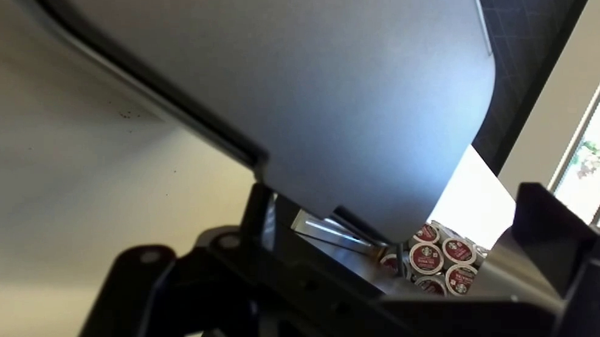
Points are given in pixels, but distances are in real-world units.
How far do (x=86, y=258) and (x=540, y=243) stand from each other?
1.060 ft

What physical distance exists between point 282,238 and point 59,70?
10.36 inches

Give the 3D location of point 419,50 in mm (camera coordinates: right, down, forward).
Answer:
(45, -45, 167)

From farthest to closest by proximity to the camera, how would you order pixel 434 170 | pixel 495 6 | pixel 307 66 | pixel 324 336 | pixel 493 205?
pixel 495 6 → pixel 493 205 → pixel 434 170 → pixel 307 66 → pixel 324 336

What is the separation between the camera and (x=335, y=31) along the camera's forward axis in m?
0.130

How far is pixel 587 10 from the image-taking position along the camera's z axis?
372.5 centimetres

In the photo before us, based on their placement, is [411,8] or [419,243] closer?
[411,8]

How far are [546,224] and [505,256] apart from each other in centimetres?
34.3

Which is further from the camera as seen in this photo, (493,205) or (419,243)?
(493,205)

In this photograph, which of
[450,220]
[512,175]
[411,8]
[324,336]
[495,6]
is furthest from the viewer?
[512,175]

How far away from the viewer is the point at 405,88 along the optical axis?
0.562 feet

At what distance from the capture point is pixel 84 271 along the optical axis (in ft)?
1.164

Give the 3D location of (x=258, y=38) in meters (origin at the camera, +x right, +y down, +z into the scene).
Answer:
(-0.010, -0.033, 0.111)

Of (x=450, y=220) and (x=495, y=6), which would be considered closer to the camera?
(x=450, y=220)

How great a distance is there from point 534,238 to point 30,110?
0.946ft

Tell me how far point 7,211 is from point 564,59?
4.324 metres

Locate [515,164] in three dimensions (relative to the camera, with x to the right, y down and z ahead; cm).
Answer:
(182.0, -3.2, 373.7)

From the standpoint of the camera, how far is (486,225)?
113.0cm

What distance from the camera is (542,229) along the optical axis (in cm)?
13.9

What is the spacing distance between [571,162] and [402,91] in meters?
4.064

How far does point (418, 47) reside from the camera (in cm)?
16.6

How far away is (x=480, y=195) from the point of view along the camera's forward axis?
39.55 inches

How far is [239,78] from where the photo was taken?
11.1 cm
